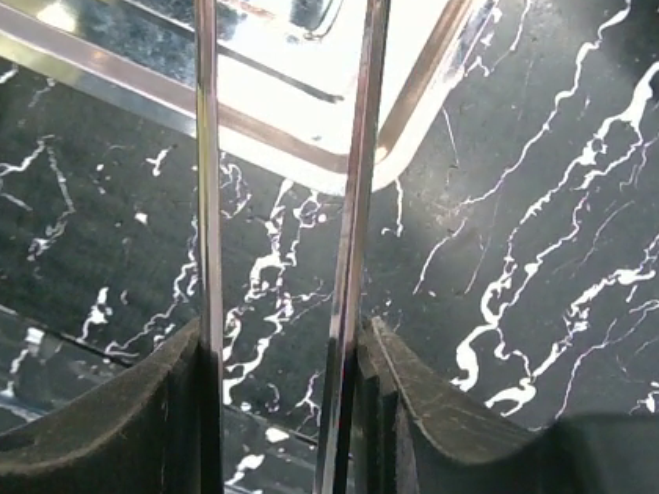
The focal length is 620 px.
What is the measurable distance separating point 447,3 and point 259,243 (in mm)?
156

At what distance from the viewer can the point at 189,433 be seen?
104 millimetres

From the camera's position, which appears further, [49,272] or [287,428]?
[287,428]

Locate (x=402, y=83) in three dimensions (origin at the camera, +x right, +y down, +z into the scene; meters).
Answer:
(0.036, -0.080, 0.304)

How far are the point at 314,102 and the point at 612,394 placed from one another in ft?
0.874

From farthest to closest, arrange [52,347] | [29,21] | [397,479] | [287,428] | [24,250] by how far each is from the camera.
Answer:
[287,428], [52,347], [24,250], [29,21], [397,479]

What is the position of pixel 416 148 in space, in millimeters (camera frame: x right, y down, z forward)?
(45, -51, 320)

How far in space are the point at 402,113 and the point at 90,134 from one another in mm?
159

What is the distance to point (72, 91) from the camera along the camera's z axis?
0.305m

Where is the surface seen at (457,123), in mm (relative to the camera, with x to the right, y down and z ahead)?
(65, -63, 314)

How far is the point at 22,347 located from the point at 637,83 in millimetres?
379

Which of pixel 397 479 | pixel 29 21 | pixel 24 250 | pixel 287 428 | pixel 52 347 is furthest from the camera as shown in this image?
pixel 287 428

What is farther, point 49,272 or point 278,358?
point 278,358

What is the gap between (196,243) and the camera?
1.122 ft

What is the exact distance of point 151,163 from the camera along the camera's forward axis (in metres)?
0.322

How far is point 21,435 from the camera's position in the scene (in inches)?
2.89

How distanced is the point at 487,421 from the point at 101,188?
290mm

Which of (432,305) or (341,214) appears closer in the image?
(341,214)

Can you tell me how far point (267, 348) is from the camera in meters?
0.377

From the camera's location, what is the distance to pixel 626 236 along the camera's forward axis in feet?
1.129

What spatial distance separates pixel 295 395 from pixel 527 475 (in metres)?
0.362

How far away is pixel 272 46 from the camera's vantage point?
296 mm

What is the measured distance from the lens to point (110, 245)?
1.127 ft
